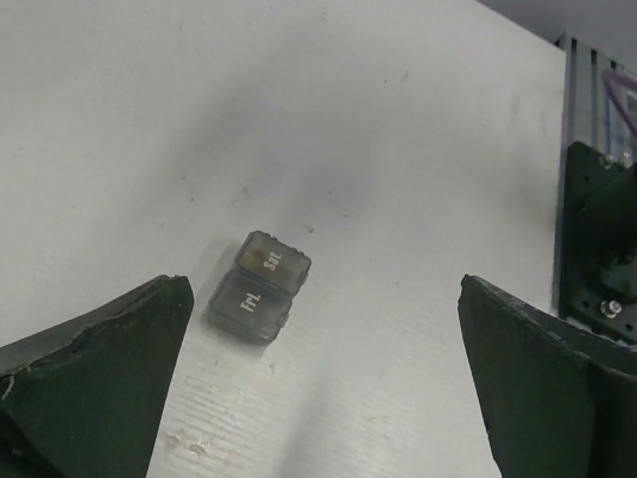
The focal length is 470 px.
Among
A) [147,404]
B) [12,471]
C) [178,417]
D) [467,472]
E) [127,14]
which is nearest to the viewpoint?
[12,471]

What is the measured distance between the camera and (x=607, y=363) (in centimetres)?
7.9

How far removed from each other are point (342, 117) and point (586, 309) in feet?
0.772

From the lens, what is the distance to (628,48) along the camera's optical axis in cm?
56.8

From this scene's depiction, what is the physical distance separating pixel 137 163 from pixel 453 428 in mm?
250

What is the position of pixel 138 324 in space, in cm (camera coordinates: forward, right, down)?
(11.3, -4.4, 2.1)

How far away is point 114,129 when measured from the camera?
0.297 metres

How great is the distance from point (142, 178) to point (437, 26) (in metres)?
0.354

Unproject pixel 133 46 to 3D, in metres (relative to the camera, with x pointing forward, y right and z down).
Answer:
(0.334, -0.135, -0.140)

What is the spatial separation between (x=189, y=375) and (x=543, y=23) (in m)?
0.593

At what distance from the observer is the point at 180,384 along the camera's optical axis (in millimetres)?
238

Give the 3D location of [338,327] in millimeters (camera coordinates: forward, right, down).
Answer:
(281, 12, 53)

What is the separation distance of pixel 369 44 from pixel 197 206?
9.50 inches

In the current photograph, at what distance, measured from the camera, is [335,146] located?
0.350 metres

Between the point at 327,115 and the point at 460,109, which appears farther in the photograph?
the point at 460,109

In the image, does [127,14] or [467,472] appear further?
[127,14]

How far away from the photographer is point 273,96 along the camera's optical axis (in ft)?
1.164

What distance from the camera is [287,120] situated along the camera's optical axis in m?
0.347

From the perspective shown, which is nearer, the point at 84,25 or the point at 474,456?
the point at 474,456

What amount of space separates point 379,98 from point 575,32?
1.159ft

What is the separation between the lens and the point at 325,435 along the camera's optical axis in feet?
0.815

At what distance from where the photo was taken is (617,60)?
582mm

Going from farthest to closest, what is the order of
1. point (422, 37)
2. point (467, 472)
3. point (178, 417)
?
1. point (422, 37)
2. point (467, 472)
3. point (178, 417)
